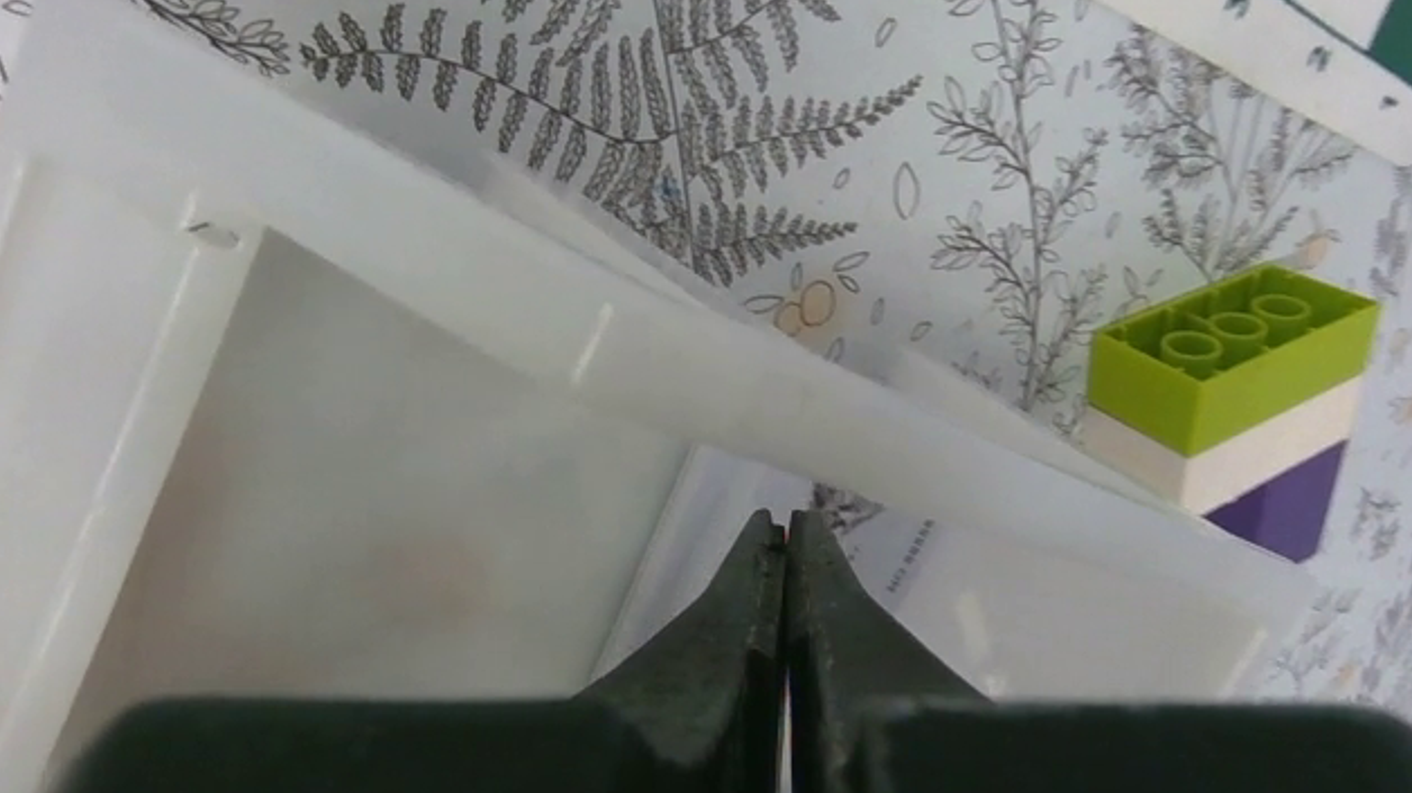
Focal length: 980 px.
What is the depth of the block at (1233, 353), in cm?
24.3
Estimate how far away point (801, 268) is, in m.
0.176
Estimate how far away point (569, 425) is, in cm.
16.2
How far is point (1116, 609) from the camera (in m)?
0.167
